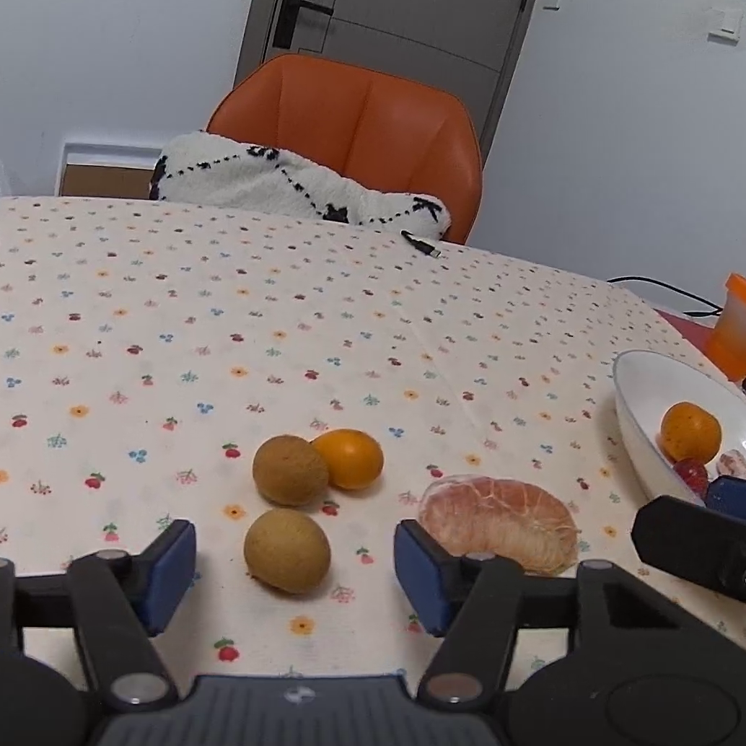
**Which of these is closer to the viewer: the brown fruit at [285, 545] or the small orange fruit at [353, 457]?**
The brown fruit.

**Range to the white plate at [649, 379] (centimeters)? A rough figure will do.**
31cm.

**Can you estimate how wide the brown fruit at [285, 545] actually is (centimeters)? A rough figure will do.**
3cm.

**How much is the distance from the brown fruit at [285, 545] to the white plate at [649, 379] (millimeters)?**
293mm.

